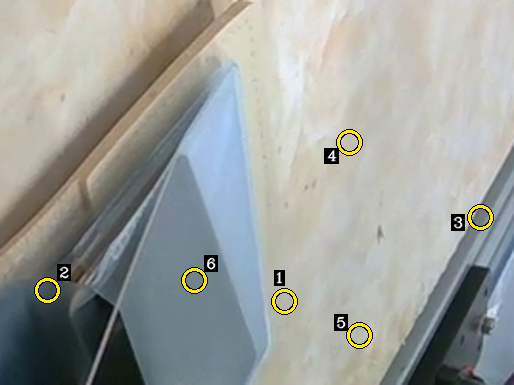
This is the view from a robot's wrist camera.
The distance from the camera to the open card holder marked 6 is 182 mm.
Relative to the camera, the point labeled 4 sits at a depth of 264 mm.
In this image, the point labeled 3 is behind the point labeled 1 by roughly 242 mm.
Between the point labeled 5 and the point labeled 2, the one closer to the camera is the point labeled 2.
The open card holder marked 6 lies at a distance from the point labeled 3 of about 332 mm.
